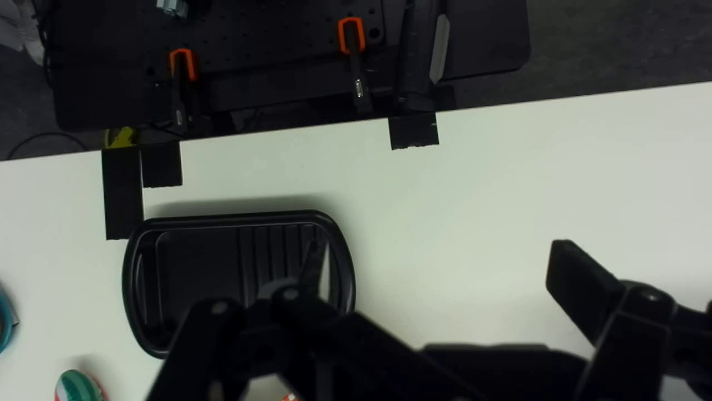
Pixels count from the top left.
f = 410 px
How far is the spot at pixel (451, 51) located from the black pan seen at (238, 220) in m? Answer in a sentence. The black pan seen at (238, 220) lies at a distance from the spot at pixel (451, 51) of about 0.312 metres.
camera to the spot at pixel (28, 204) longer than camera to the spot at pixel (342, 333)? yes
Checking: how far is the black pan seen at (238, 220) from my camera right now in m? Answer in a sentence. From where the picture was taken, the black pan seen at (238, 220) is about 0.450 metres away.
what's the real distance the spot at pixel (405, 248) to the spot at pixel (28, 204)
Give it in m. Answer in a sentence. The real-world distance between the spot at pixel (405, 248) and the spot at pixel (28, 204) is approximately 0.467 metres.
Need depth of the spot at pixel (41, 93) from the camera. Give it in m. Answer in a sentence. From the viewpoint of this photo, the spot at pixel (41, 93) is 1.602 metres away.
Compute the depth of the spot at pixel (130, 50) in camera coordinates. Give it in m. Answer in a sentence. In camera coordinates, the spot at pixel (130, 50) has a depth of 0.532 metres.
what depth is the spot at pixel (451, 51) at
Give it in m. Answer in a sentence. The estimated depth of the spot at pixel (451, 51) from the camera is 0.479 metres.
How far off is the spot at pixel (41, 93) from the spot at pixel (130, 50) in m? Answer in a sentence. The spot at pixel (130, 50) and the spot at pixel (41, 93) are 1.443 metres apart.
